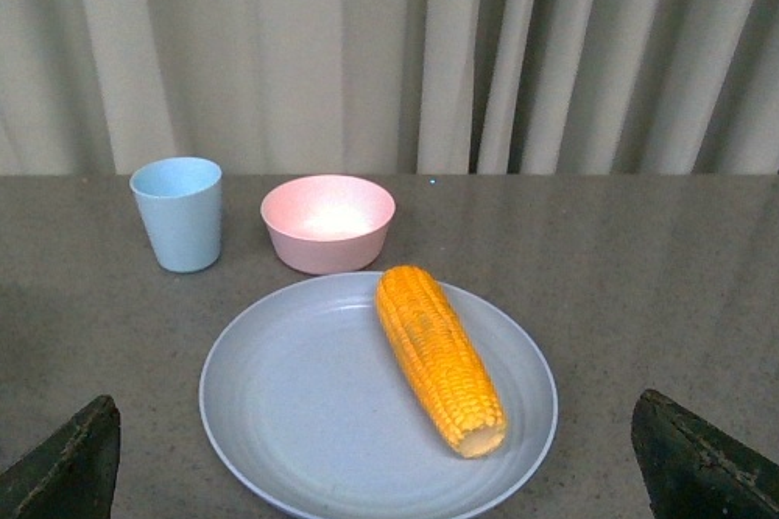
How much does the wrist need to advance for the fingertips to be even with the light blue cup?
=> 39.3 centimeters
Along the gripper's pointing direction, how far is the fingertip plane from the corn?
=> 22.5 centimeters
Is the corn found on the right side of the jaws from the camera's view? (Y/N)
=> Y
